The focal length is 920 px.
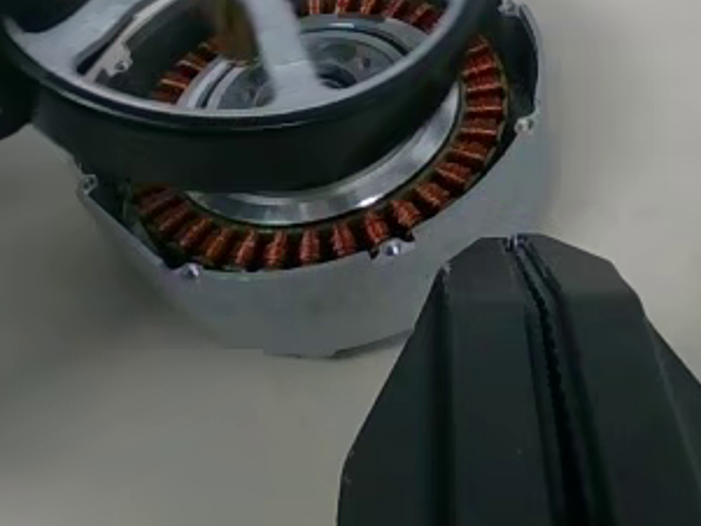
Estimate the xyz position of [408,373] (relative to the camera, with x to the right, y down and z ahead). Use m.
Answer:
(0.005, 0.009, 0.076)

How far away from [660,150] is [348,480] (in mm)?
131

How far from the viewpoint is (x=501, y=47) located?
0.584ft

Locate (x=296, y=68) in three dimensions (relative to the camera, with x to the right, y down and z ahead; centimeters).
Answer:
(-0.7, -2.7, 12.4)

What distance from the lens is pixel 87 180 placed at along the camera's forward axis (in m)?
0.17

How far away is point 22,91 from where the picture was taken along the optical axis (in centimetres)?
13.1

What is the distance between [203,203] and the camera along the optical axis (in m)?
0.16

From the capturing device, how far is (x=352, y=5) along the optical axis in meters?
0.15

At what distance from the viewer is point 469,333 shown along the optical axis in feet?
0.24

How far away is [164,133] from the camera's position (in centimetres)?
12.1

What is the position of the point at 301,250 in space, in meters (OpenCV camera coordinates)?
(-0.008, -0.002, 0.157)

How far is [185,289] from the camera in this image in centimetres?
16.1

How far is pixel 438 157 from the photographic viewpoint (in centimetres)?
16.2
